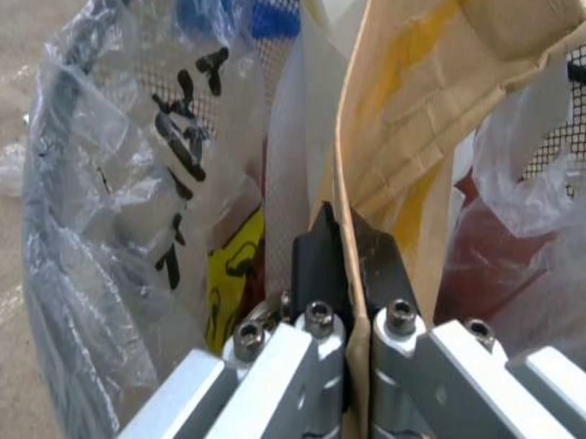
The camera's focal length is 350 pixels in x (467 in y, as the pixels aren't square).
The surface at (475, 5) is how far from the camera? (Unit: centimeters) 14.6 centimeters
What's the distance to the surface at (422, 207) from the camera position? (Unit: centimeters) 16.9 centimeters
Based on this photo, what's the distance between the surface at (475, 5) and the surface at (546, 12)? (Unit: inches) 1.0 inches
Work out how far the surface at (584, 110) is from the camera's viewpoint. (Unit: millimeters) 1270 millimeters
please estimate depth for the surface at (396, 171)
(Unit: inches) 6.5 inches
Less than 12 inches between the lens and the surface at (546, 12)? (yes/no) yes
